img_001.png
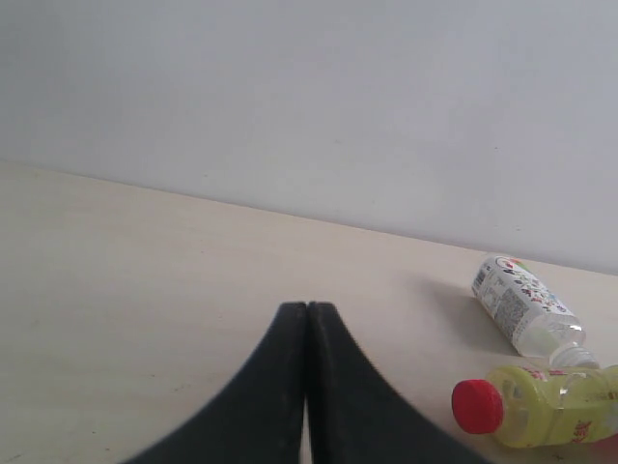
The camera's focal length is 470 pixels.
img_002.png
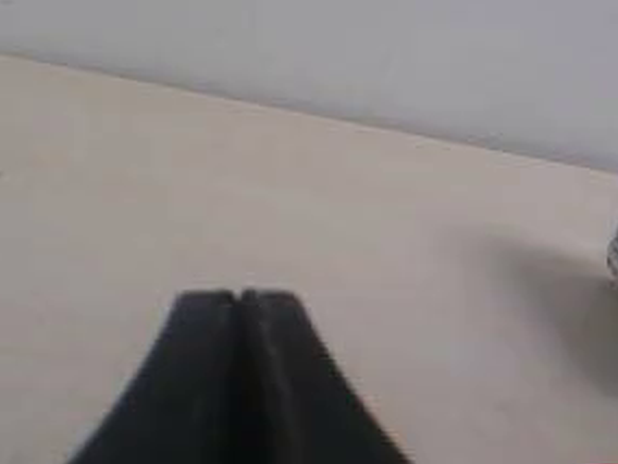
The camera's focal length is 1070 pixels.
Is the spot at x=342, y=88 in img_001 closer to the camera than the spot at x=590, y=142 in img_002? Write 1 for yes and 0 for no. 1
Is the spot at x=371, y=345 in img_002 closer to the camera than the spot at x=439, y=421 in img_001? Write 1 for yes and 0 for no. 0
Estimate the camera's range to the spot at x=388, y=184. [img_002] About 25.9 inches.
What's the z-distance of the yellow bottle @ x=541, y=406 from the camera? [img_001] About 13.5 inches.
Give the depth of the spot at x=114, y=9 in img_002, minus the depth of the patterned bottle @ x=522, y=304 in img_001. 6.3 inches.
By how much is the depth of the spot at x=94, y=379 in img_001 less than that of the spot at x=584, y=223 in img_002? 13.1 inches.
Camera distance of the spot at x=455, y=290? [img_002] About 22.6 inches.
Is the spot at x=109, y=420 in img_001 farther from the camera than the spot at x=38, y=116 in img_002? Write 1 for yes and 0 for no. 0
